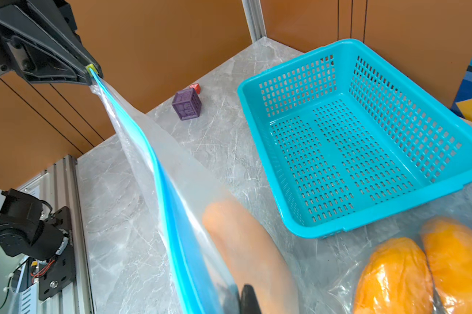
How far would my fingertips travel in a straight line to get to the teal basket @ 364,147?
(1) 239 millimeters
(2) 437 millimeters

(2)

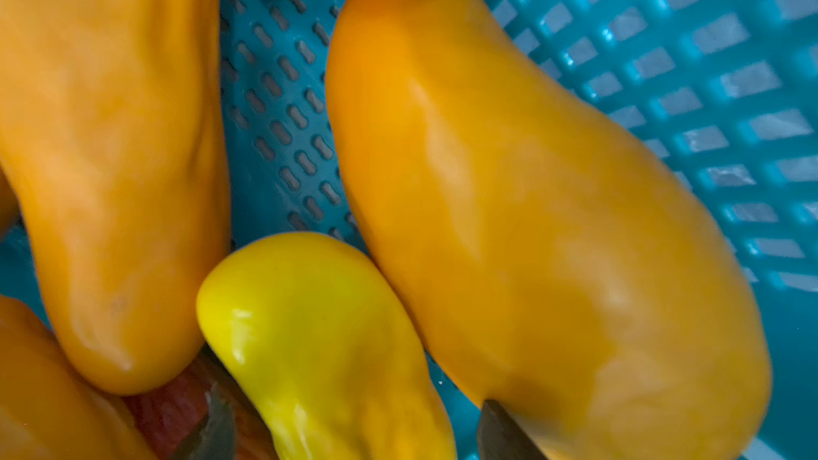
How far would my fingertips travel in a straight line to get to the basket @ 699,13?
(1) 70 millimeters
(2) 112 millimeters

(2)

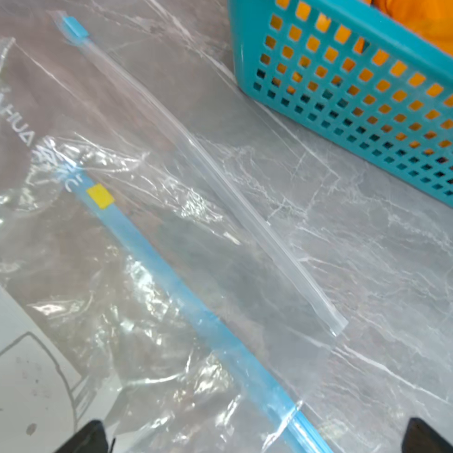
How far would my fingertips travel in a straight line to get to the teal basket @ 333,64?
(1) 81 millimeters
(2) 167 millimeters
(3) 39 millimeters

(2)

